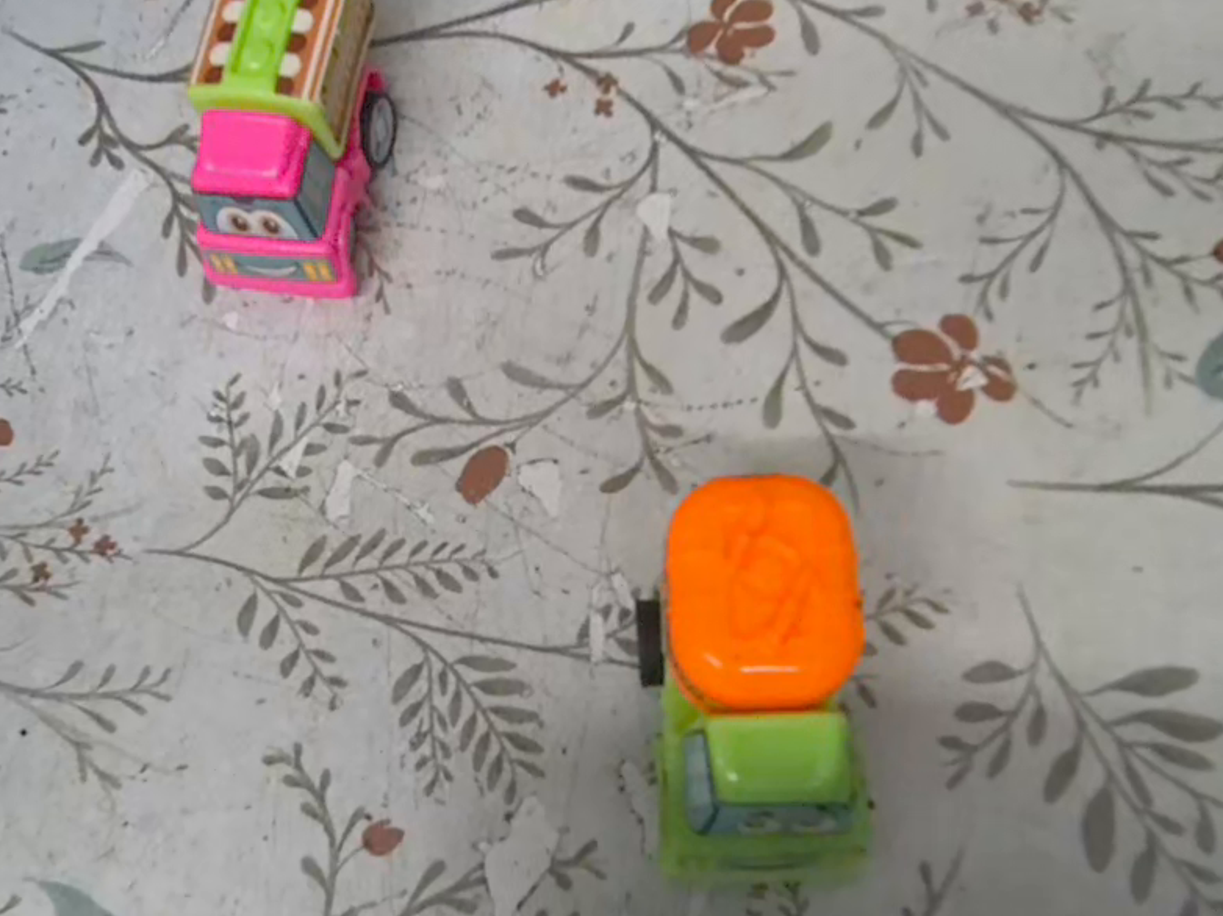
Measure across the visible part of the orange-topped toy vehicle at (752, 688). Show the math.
True size ≈ 5.1 cm
Edges: (745, 477), (759, 875)
Size in pixels = √((759 - 745)² + (875 - 477)²) = 398 px
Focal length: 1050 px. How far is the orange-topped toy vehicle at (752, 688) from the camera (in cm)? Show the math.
Distance = focal length × true size / size in pixels = 1050 × 5.1 / 398 = 13.5 cm
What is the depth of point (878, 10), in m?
0.195
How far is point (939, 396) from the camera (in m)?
0.174
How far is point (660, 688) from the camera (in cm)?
16.9
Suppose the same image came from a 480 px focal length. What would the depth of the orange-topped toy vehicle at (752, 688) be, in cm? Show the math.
Distance = focal length × true size / size in pixels = 480 × 5.1 / 398 = 6.2 cm
